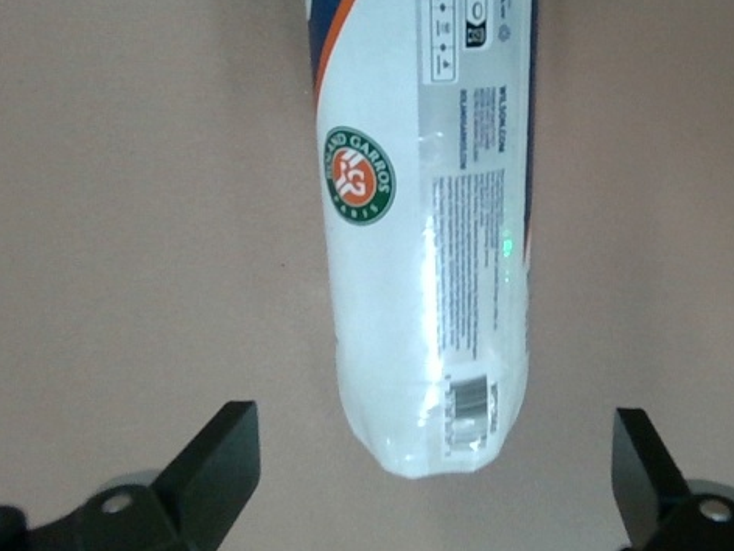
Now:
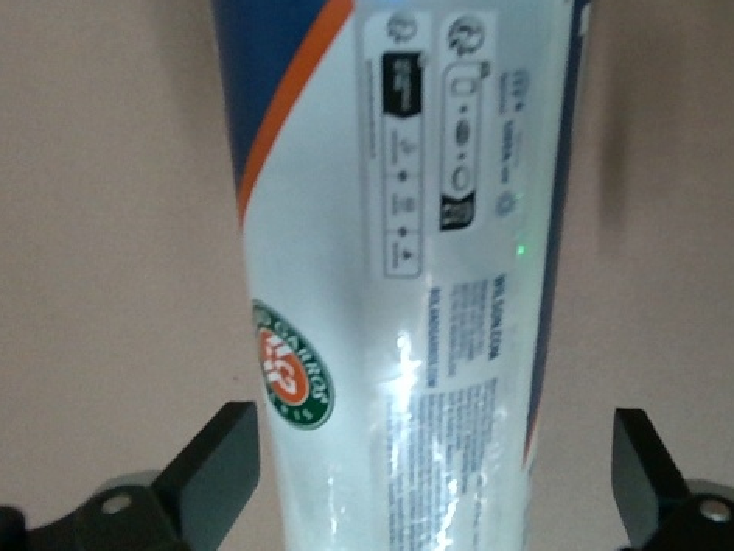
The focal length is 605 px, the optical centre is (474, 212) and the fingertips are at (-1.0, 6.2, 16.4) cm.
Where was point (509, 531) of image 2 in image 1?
[517, 319]
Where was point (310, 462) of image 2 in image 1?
[375, 250]
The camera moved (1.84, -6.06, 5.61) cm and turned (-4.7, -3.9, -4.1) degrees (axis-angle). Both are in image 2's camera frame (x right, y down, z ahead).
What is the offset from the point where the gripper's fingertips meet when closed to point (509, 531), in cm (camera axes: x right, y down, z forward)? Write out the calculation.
Same point in image 1: (517, 319)
Lens distortion: small
Corrected for the turn = (517, 319) rotated by (4.7, 3.9, 4.1) degrees = (552, 273)
Parallax in y = 273 - 531 = -258 px
Pixels from centre = 273 - 212 = 61 px
Depth = (focal length × move down - pixels from centre × move ahead) / parallax = (605 × (-6.06) - 61 × 5.61) / (-258) = (-3666.3 - 342.21) / (-258) = -4008.51 / (-258) = 15.5 cm
Right of the camera = (x - centre x) × depth / focal length = (509 - 474) × 15.5 / 605 = 0.9 cm
Down from the camera = (y - centre y) × depth / focal length = (531 - 212) × 15.5 / 605 = 8.2 cm
Offset = (right, down, depth) - fingertips = (0.9, 8.2, 15.5) - (-1.0, 6.2, 16.4) = (1.9, 2.0, -0.9) cm
Between the fingers? no
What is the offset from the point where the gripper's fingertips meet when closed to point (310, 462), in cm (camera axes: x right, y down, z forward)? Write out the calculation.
Same point in image 1: (375, 250)
Lens distortion: small
Corrected for the turn = (375, 250) rotated by (4.7, 3.9, 4.1) degrees = (416, 195)
Parallax in y = 195 - 462 = -267 px
Pixels from centre = 195 - 212 = -17 px
Depth = (focal length × move down - pixels from centre × move ahead) / parallax = (605 × (-6.06) - (-17) × 5.61) / (-267) = (-3666.3 - (-95.37)) / (-267) = -3570.93 / (-267) = 13.4 cm
Right of the camera = (x - centre x) × depth / focal length = (310 - 474) × 13.4 / 605 = -3.6 cm
Down from the camera = (y - centre y) × depth / focal length = (462 - 212) × 13.4 / 605 = 5.5 cm
Offset = (right, down, depth) - fingertips = (-3.6, 5.5, 13.4) - (-1.0, 6.2, 16.4) = (-2.6, -0.7, -3.0) cm
Between the fingers? maybe
